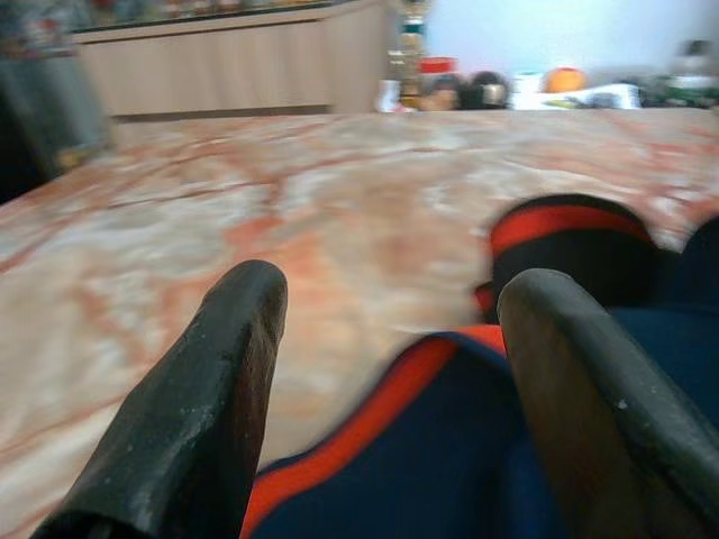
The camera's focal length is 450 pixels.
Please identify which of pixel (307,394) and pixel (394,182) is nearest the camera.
pixel (307,394)
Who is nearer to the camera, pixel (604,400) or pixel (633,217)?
pixel (604,400)
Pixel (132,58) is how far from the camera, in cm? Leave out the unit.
91.2
